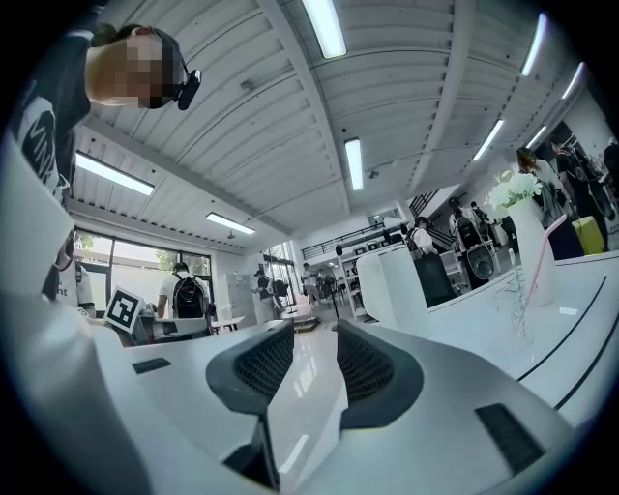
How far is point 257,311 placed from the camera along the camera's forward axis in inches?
171.95

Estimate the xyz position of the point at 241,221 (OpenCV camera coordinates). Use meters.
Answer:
(-1.740, -0.673, 3.387)

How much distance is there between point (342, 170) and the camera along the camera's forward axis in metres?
2.558

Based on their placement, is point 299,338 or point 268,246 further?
point 268,246

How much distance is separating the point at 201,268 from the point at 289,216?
3.061 metres

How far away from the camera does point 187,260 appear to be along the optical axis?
333.7cm

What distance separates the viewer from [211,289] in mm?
3858

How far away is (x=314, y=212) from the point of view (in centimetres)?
387.8

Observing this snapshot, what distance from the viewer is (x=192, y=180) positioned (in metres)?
1.724

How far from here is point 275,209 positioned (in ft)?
10.849

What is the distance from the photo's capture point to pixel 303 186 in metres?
2.766

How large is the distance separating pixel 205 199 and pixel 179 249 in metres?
1.985

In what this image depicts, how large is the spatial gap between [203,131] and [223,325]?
2.729 m

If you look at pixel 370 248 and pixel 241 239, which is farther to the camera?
pixel 241 239

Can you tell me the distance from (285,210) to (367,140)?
7.483 ft

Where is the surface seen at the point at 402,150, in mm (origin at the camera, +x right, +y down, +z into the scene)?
(1743, -1890, 2215)

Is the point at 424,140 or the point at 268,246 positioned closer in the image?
the point at 424,140

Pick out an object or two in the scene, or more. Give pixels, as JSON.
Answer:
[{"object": "kettle", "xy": [393, 282]}]
